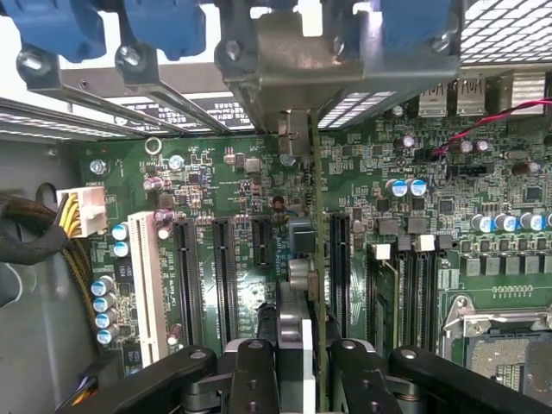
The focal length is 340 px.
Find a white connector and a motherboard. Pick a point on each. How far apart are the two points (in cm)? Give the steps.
White connector: pixel (90, 197), depth ≈ 16.6 cm
Motherboard: pixel (437, 258), depth ≈ 17.5 cm
Gap in the image plane ≈ 17.7 cm
Depth gap = 17.5 - 16.6 = 0.9 cm
Straight-line distance = √(gap in the image plane² + depth gap²) = √(17.7² + 0.9²) = 17.7 cm
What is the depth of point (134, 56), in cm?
6.6
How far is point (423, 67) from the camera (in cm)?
6.7
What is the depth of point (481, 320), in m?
0.182
